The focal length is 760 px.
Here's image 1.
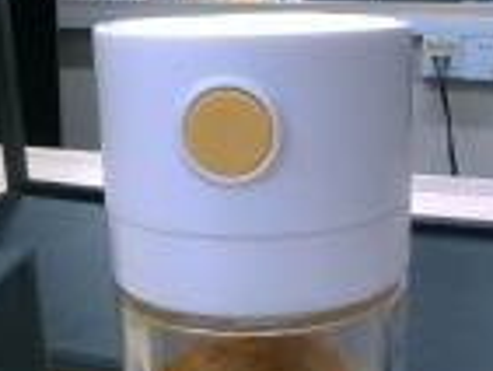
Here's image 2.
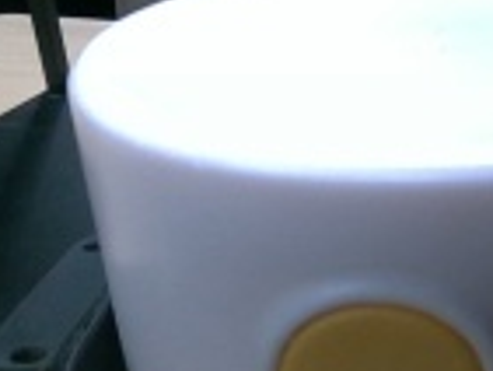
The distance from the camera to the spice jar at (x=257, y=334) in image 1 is 14.8 cm.
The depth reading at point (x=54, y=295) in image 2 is 8.5 cm.
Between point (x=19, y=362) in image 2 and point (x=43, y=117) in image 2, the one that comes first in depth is point (x=19, y=362) in image 2.
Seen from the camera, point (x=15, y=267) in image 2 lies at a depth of 34.0 cm.
